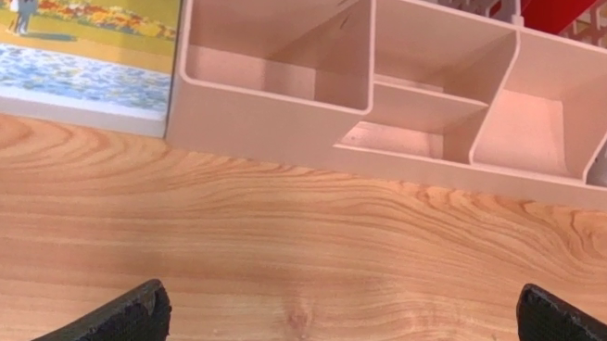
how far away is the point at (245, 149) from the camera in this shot 0.32 m
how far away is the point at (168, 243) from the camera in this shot 0.32 m
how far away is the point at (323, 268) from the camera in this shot 0.34 m
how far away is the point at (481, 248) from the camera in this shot 0.37 m
